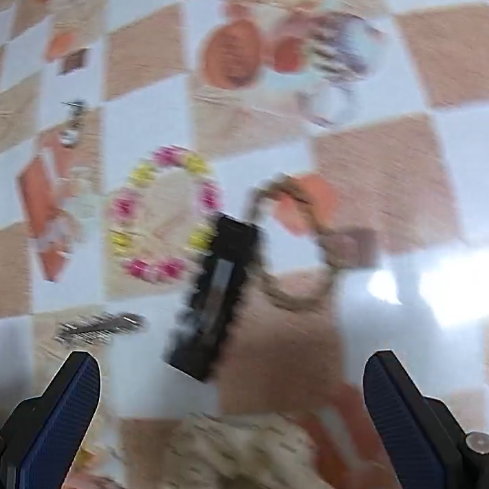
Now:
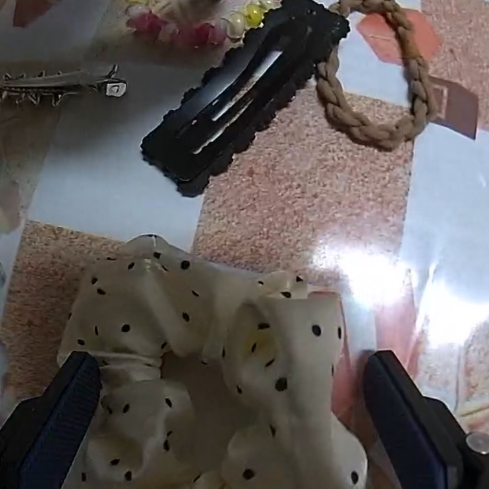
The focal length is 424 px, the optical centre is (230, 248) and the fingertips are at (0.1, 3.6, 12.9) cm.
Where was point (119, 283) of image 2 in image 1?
[183, 445]
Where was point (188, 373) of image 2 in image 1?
[239, 485]
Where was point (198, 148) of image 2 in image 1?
[197, 353]
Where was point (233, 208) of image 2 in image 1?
[233, 380]
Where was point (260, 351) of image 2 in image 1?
[266, 466]
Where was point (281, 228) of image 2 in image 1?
[266, 384]
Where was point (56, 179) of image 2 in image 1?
[124, 389]
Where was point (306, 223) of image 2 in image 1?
[279, 376]
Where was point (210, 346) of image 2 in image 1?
[244, 469]
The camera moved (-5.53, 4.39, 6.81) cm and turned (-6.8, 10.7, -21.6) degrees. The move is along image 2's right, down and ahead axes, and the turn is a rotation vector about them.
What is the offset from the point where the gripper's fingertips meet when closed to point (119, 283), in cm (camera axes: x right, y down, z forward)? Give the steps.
In image 1: (183, 445)
Lens distortion: too large to triangulate
Estimated depth ≈ 11.7 cm
Right of the camera = (x − centre x) × depth ÷ focal length = (119 − 230) × 11.7 ÷ 424 = -3.1 cm
Down from the camera = (y − centre y) × depth ÷ focal length = (283 − 248) × 11.7 ÷ 424 = 1.0 cm
From the fingertips = (right, down, depth) − fingertips = (-3.1, 1.0, 11.7) − (0.1, 3.6, 12.9) = (-3.2, -2.6, -1.2) cm
Would closing now pinch that exact spot? no
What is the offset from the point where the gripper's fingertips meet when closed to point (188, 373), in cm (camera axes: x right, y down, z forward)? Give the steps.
In image 1: (239, 485)
Lens distortion: too large to triangulate
Estimated depth ≈ 12.6 cm
Right of the camera = (x − centre x) × depth ÷ focal length = (188 − 230) × 12.6 ÷ 424 = -1.2 cm
Down from the camera = (y − centre y) × depth ÷ focal length = (373 − 248) × 12.6 ÷ 424 = 3.7 cm
From the fingertips = (right, down, depth) − fingertips = (-1.2, 3.7, 12.6) − (0.1, 3.6, 12.9) = (-1.3, 0.1, -0.3) cm
Would closing now pinch that exact spot? yes
